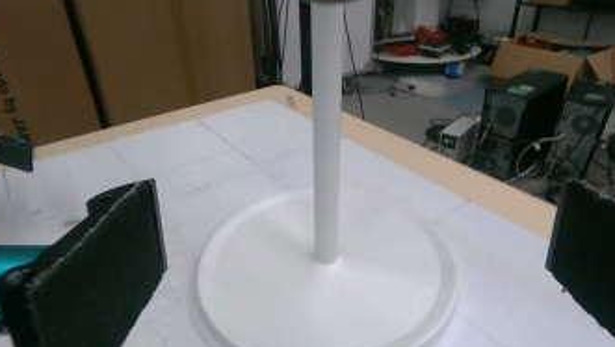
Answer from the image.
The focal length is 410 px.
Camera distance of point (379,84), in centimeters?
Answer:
282.8 centimeters
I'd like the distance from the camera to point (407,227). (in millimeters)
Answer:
361 millimeters
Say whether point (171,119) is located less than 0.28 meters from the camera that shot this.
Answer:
No
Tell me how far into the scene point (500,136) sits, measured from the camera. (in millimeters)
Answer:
1581 millimeters
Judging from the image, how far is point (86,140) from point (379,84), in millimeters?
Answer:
2436 millimeters
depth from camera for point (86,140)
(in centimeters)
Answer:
61.6 centimeters
